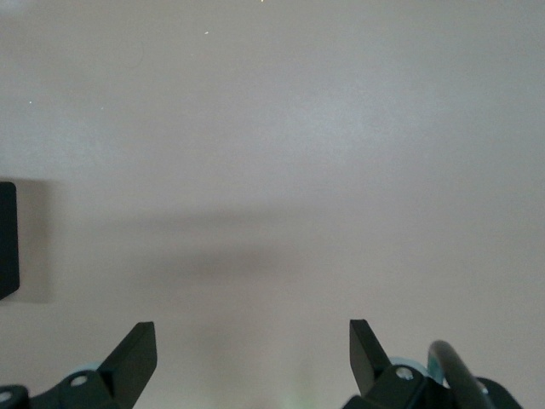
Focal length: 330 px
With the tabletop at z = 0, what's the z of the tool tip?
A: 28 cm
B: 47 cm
B
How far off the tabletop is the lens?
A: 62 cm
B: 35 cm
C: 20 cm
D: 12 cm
A
